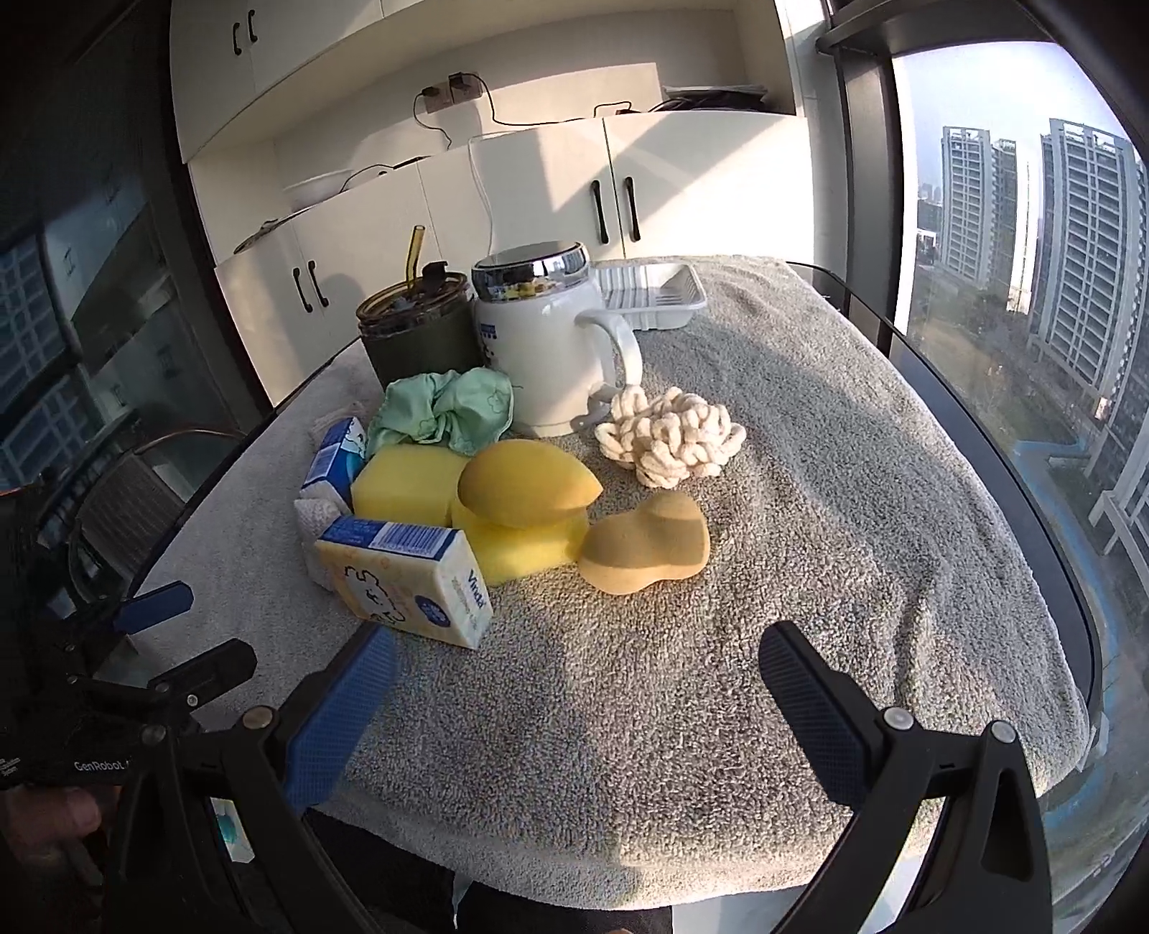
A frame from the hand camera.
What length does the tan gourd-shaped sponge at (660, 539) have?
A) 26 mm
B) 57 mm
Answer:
B
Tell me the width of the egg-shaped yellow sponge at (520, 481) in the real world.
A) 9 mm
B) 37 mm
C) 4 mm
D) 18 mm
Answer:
B
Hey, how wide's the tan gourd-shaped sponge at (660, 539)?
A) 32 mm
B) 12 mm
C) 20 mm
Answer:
A
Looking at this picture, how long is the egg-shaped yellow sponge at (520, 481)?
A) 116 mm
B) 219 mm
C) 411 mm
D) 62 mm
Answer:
D
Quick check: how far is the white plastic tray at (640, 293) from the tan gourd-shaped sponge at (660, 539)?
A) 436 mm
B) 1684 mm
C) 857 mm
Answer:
A
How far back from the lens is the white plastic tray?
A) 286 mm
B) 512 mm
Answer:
B
